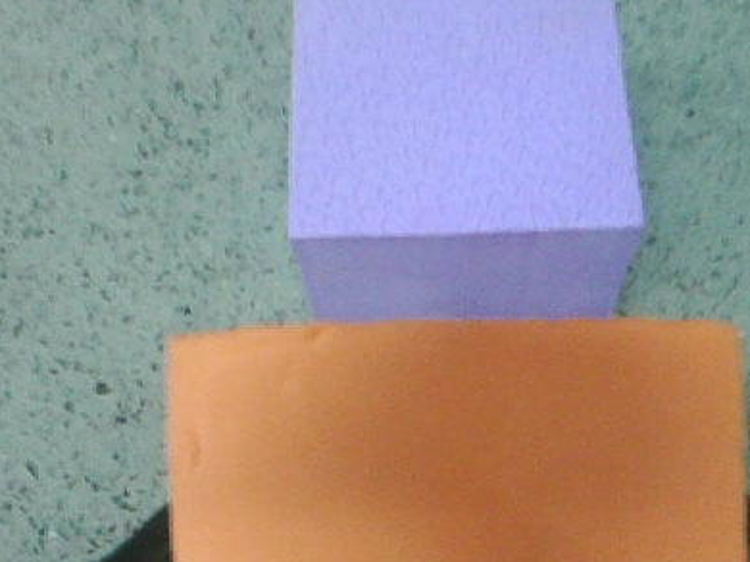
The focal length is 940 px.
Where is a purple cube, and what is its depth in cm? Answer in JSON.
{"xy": [466, 181], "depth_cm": 15.9}
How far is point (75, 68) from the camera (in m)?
0.24
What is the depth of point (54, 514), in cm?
19.7
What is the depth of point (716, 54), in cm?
24.4
